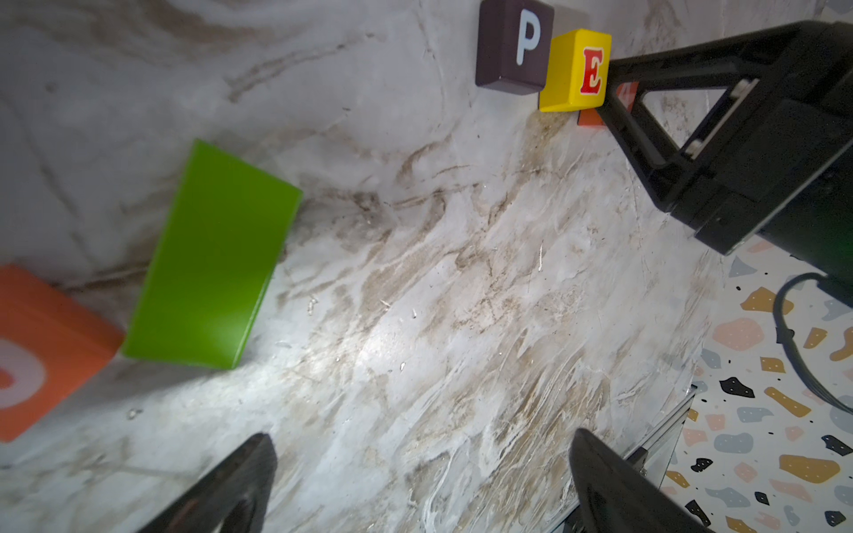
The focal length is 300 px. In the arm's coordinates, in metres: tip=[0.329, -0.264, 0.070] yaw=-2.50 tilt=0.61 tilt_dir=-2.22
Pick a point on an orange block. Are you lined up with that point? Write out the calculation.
Orange block: pixel (66, 341)
Where the gripper would land, going straight down: (355, 358)
Offset right in the image ≈ -0.079 m
Offset up in the image ≈ 0.040 m
Image right, in the arm's axes = (cos(yaw), sin(yaw)) = (cos(-2.50), sin(-2.50)) = (-0.801, -0.598)
Image up, in the arm's axes = (-sin(yaw), cos(yaw)) = (0.598, -0.801)
Move = offset right · image right + offset up · image up = -0.079 · (-0.801, -0.598) + 0.040 · (0.598, -0.801) = (0.087, 0.015) m
New position = tip + move = (0.329, -0.264) + (0.087, 0.015) = (0.416, -0.249) m
Distance to move = √(0.087² + 0.015²) = 0.088 m
Lined up (within 0.02 m)? 0.088 ≥ 0.02, so no
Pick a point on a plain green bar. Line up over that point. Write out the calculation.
Plain green bar: pixel (235, 206)
Where the gripper would land, going straight down: (355, 358)
Offset right in the image ≈ -0.038 m
Offset up in the image ≈ 0.068 m
Image right, in the arm's axes = (cos(yaw), sin(yaw)) = (cos(-2.50), sin(-2.50)) = (-0.801, -0.598)
Image up, in the arm's axes = (-sin(yaw), cos(yaw)) = (0.598, -0.801)
Move = offset right · image right + offset up · image up = -0.038 · (-0.801, -0.598) + 0.068 · (0.598, -0.801) = (0.071, -0.032) m
New position = tip + move = (0.329, -0.264) + (0.071, -0.032) = (0.400, -0.296) m
Distance to move = √(0.071² + (-0.032)²) = 0.078 m
Lined up already (within 0.02 m)? 0.078 ≥ 0.02, so no
